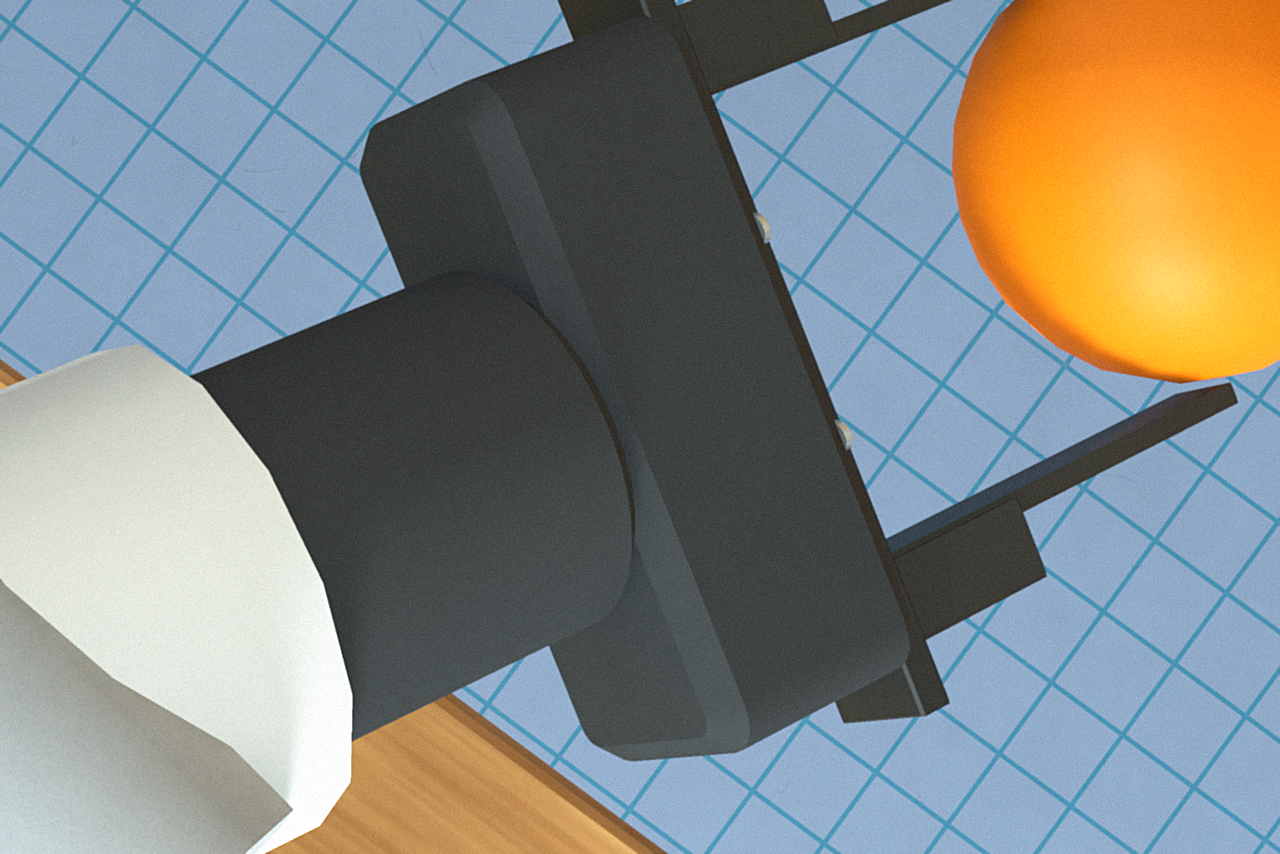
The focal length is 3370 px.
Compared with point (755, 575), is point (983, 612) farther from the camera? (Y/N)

Y

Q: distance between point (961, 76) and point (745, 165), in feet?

about 0.4 feet

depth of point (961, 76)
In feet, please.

about 5.4 feet

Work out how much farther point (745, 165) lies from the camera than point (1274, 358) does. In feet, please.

about 3.6 feet

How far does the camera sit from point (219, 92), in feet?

about 5.4 feet

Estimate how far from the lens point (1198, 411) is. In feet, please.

about 1.9 feet

